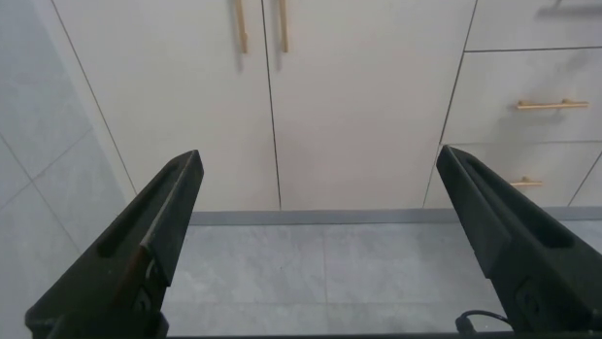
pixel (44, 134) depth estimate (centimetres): 62.1
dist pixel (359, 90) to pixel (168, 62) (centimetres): 43.2
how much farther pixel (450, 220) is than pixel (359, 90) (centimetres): 32.3
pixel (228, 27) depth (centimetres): 64.5
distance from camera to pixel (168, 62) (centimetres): 68.6
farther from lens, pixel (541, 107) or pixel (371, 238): pixel (371, 238)
